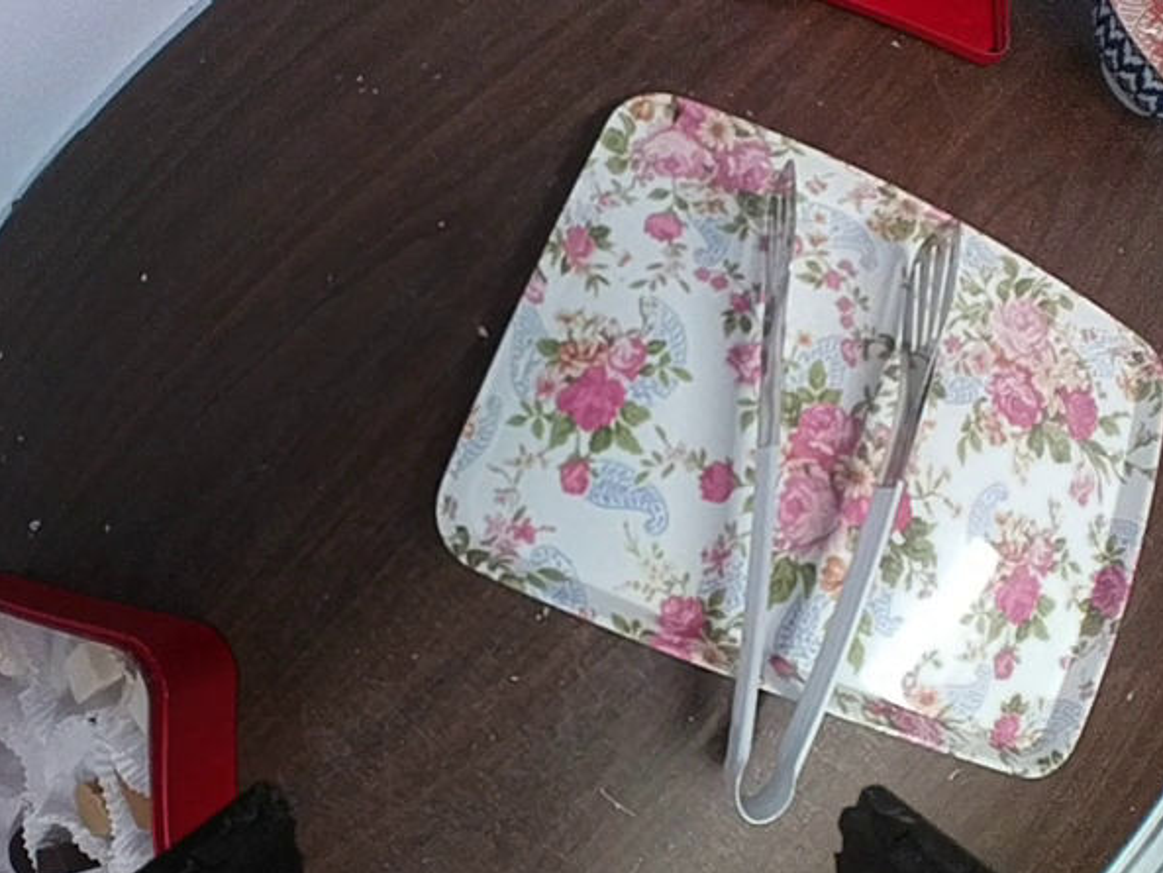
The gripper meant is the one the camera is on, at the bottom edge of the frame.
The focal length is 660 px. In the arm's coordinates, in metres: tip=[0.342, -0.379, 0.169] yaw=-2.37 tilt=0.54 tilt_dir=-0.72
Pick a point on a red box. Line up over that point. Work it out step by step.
Red box: at (185, 658)
Going straight down, the gripper lands at: (589, 676)
Error right in the picture ≈ -0.153 m
Error up in the picture ≈ 0.003 m
Picture right, in the arm's axes = (cos(yaw), sin(yaw)) = (cos(-2.37), sin(-2.37)) = (-0.717, -0.697)
Picture up, in the arm's axes = (-sin(yaw), cos(yaw)) = (0.697, -0.717)
Move = error right × picture right + error up × picture up = -0.153 × (-0.717, -0.697) + 0.003 × (0.697, -0.717) = (0.112, 0.104) m
Goal = tip + move = (0.342, -0.379) + (0.112, 0.104) = (0.454, -0.275) m
Length of the move = √(0.112² + 0.104²) = 0.153 m
Lined up already (within 0.02 m)? 0.153 ≥ 0.02, so no
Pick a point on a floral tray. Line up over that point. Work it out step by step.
Floral tray: at (595, 491)
Going straight down, the gripper lands at: (589, 676)
Error right in the picture ≈ 0.002 m
Error up in the picture ≈ 0.071 m
Picture right, in the arm's axes = (cos(yaw), sin(yaw)) = (cos(-2.37), sin(-2.37)) = (-0.717, -0.697)
Picture up, in the arm's axes = (-sin(yaw), cos(yaw)) = (0.697, -0.717)
Move = error right × picture right + error up × picture up = 0.002 × (-0.717, -0.697) + 0.071 × (0.697, -0.717) = (0.048, -0.052) m
Goal = tip + move = (0.342, -0.379) + (0.048, -0.052) = (0.390, -0.431) m
Length of the move = √(0.048² + (-0.052)²) = 0.071 m
Lined up already (within 0.02 m)? 0.071 ≥ 0.02, so no
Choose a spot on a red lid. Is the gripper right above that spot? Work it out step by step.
Red lid: at (969, 28)
Going straight down, the gripper lands at: (589, 676)
Error right in the picture ≈ 0.217 m
Error up in the picture ≈ 0.328 m
Picture right, in the arm's axes = (cos(yaw), sin(yaw)) = (cos(-2.37), sin(-2.37)) = (-0.717, -0.697)
Picture up, in the arm's axes = (-sin(yaw), cos(yaw)) = (0.697, -0.717)
Move = error right × picture right + error up × picture up = 0.217 × (-0.717, -0.697) + 0.328 × (0.697, -0.717) = (0.073, -0.386) m
Goal = tip + move = (0.342, -0.379) + (0.073, -0.386) = (0.415, -0.765) m
Length of the move = √(0.073² + (-0.386)²) = 0.393 m
Lined up (within 0.02 m)? 0.393 ≥ 0.02, so no
